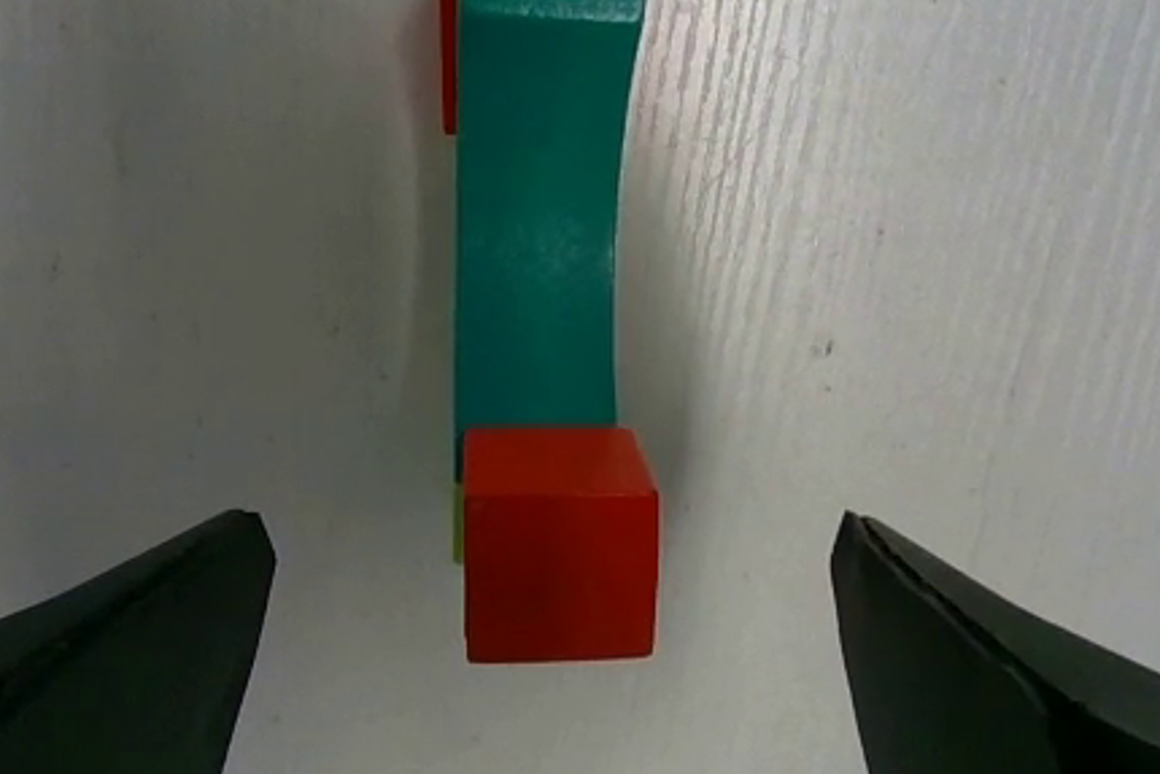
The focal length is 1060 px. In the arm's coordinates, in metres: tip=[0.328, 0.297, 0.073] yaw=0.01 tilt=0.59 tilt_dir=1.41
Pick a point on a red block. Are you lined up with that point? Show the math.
Red block: pixel (559, 502)
Where the gripper would land: (549, 540)
Error right in the picture: about 0.000 m
Error up in the picture: about 0.011 m
Picture right, in the arm's axes = (cos(yaw), sin(yaw)) = (cos(0.01), sin(0.01)) = (1.000, 0.010)
Picture up, in the arm's axes = (-sin(yaw), cos(yaw)) = (-0.010, 1.000)
Move = error right * picture right + error up * picture up = 0.000 * (1.000, 0.010) + 0.011 * (-0.010, 1.000) = (0.000, 0.011) m
Goal = tip + move = (0.328, 0.297) + (0.000, 0.011) = (0.328, 0.308) m
Length of the move = sqrt(0.000^2 + 0.011^2) = 0.011 m
Lined up (within 0.02 m)? 0.011 < 0.02, so yes
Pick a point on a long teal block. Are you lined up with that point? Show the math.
Long teal block: pixel (548, 31)
Where the gripper would land: (549, 540)
Error right in the picture: about 0.001 m
Error up in the picture: about 0.068 m
Picture right, in the arm's axes = (cos(yaw), sin(yaw)) = (cos(0.01), sin(0.01)) = (1.000, 0.010)
Picture up, in the arm's axes = (-sin(yaw), cos(yaw)) = (-0.010, 1.000)
Move = error right * picture right + error up * picture up = 0.001 * (1.000, 0.010) + 0.068 * (-0.010, 1.000) = (0.000, 0.068) m
Goal = tip + move = (0.328, 0.297) + (0.000, 0.068) = (0.328, 0.365) m
Length of the move = sqrt(0.000^2 + 0.068^2) = 0.068 m
Lined up (within 0.02 m)? 0.068 >= 0.02, so no
